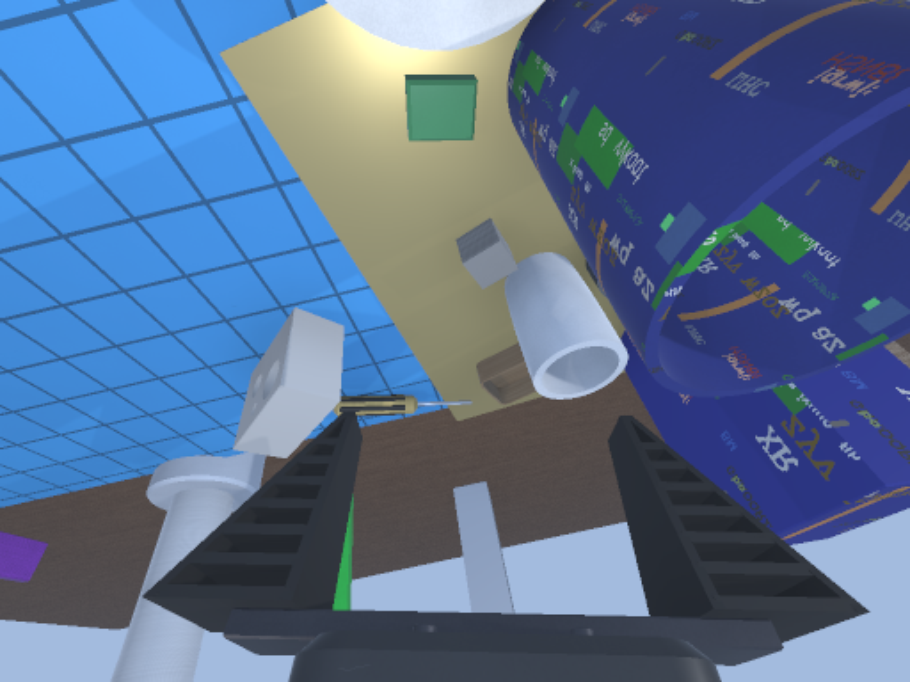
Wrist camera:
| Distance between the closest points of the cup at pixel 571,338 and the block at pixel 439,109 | 8 cm |
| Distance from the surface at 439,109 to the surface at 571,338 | 11 cm |
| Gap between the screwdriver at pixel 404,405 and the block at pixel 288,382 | 3 cm |
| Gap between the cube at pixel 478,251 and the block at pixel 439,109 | 5 cm |
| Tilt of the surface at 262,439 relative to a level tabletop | 0 deg |
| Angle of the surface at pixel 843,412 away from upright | 0 deg |
